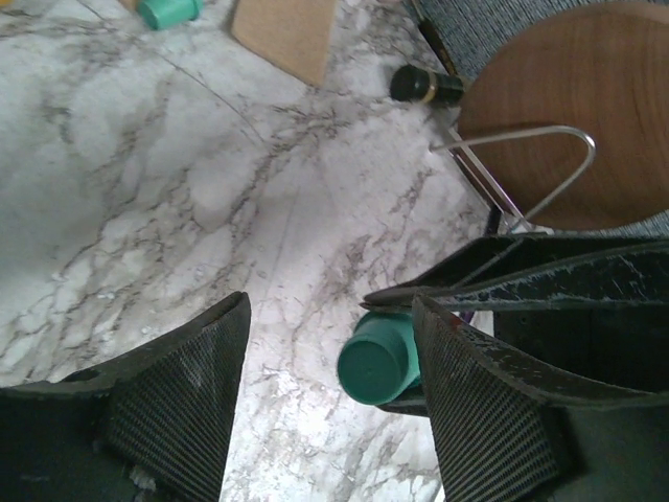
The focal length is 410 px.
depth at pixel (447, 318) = 11.5 centimetres
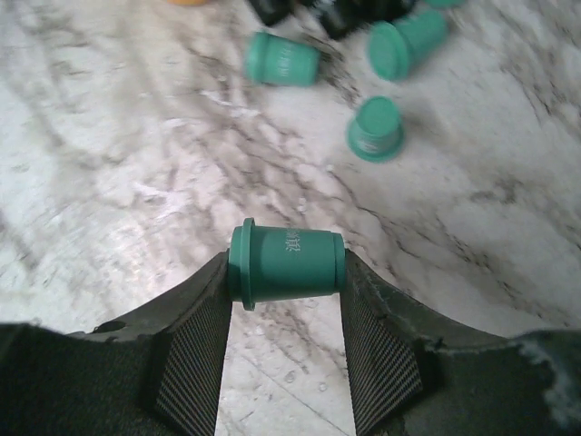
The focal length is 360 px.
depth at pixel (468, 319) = 22.4 centimetres
